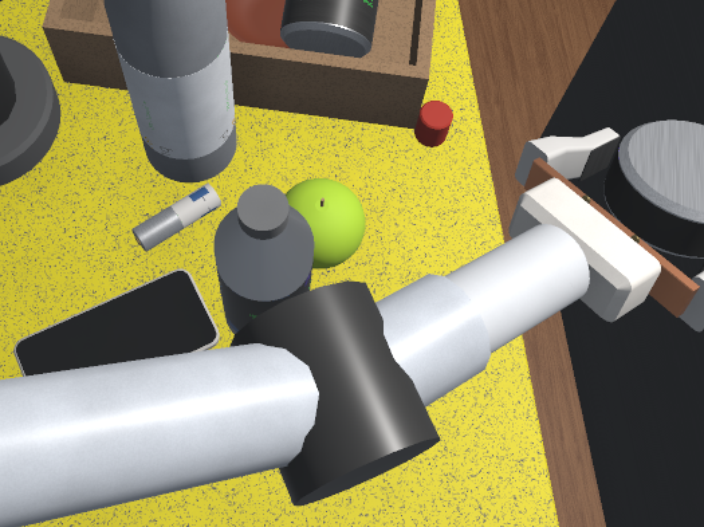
Tell me how far into the scene the cylinder at pixel x=433, y=124 sits, measured from the camera. I need it in centimetres. Leave out the unit. Answer: 70.4
Which one's nearer, the spot at pixel x=129, y=315 or the can at pixel x=685, y=187? Answer: can at pixel x=685, y=187
Looking at this photo, what's the depth of the bottle at pixel x=262, y=255, in centimetres? Leave out the unit. Answer: 52.1
